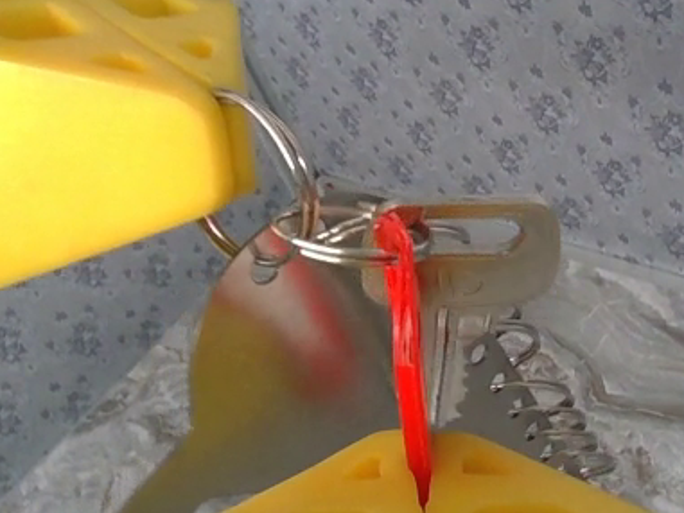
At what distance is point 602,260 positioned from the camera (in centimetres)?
68.9

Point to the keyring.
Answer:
(280, 140)

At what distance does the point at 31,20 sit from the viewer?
0.095 metres

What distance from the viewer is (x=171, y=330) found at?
87.3 cm

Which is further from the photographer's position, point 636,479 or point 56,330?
point 56,330

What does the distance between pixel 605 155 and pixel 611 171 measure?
1.9 cm

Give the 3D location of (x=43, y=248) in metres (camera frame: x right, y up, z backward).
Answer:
(-0.037, 0.001, -0.092)

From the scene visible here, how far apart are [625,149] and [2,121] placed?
0.586m

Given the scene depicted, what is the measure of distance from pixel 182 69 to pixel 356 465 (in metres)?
0.053

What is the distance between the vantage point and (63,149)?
8.6cm

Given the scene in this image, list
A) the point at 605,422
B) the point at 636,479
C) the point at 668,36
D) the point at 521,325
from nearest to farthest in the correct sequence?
1. the point at 668,36
2. the point at 636,479
3. the point at 605,422
4. the point at 521,325

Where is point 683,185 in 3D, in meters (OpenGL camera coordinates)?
(0.294, 0.060, -0.574)

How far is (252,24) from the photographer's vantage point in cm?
83.9

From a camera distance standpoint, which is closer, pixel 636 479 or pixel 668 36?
pixel 668 36

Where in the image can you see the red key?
(410, 368)

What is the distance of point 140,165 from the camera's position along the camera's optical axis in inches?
3.43

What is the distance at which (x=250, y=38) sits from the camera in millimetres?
867

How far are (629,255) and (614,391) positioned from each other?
159 millimetres

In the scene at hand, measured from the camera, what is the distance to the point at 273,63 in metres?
0.874
